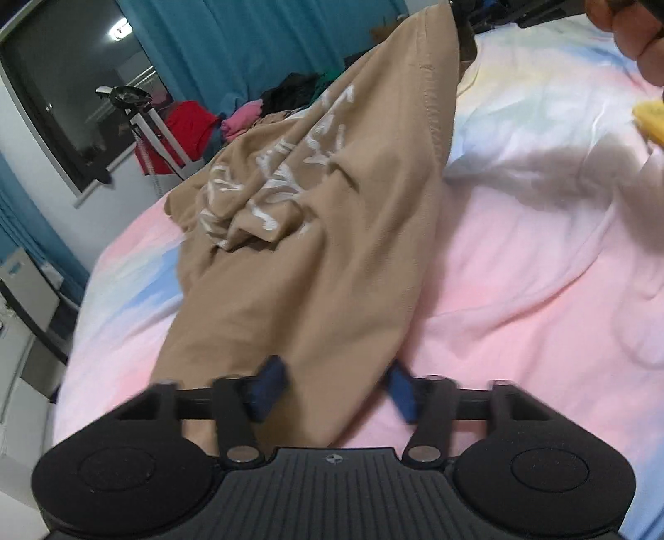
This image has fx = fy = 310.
Estimate depth: the spot at (94, 237). Answer in metres.
Answer:
1.400 m
Which has the larger distance to the camera, the spot at (554, 204) or the spot at (548, 163)?
Answer:
The spot at (548, 163)
More than 0.1 m between the camera and the spot at (462, 155)?
Answer:
Yes
Check whether the distance from the camera to the spot at (545, 113) is below 0.5 m.
Answer:
Yes
Give the depth of the spot at (419, 257) relative to the camera. Answer in metres.
Answer:
0.147 m
What depth would a depth sensor at the camera report for the spot at (194, 112)? Answer in metres.
Answer:
1.089 m
Distance, the spot at (419, 257) to the spot at (462, 155)? Answer in metres.
Answer:
0.194 m
